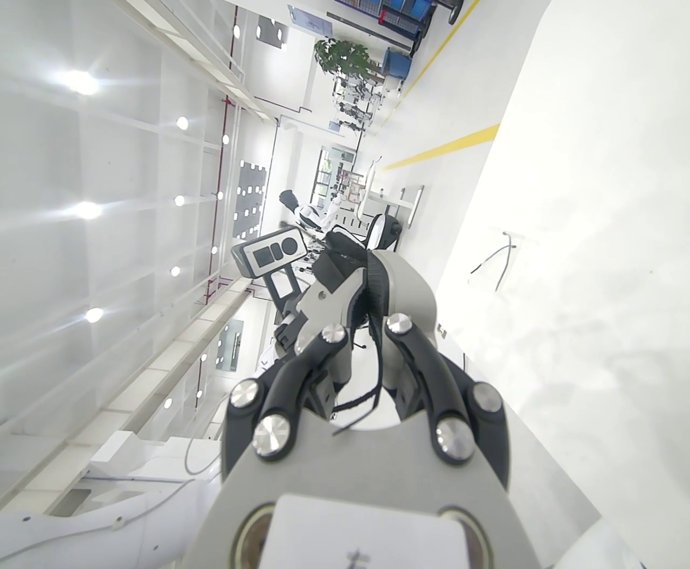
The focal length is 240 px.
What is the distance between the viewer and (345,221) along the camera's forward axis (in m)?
3.40

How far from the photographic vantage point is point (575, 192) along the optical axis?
0.898ft

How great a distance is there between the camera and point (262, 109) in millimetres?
6530

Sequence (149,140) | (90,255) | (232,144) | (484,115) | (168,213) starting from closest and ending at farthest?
(484,115) → (90,255) → (149,140) → (168,213) → (232,144)

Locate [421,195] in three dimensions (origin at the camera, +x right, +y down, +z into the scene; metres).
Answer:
(0.618, -0.788, 2.666)

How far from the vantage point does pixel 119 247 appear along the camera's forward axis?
4.28 metres

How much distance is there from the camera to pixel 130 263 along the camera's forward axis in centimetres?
452.2

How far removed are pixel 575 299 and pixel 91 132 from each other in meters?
5.92

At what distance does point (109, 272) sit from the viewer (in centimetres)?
417.8

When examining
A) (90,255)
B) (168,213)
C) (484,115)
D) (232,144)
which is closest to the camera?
(484,115)

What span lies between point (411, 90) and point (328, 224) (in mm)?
3330

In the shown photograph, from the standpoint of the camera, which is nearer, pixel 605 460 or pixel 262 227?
pixel 605 460

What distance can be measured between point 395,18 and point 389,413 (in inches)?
246.39

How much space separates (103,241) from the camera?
4011 mm

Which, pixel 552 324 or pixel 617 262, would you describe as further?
pixel 552 324

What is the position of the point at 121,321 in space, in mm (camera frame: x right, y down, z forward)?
(-4596, 1048, 4511)

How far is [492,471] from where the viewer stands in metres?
0.06

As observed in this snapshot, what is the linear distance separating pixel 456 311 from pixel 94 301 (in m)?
5.94

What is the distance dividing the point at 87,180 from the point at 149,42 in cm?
277.4

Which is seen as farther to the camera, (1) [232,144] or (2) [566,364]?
(1) [232,144]

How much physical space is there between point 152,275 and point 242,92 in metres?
4.91

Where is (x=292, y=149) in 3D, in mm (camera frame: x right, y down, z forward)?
(-2092, -3358, 6879)

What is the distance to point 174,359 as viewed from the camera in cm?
532.1
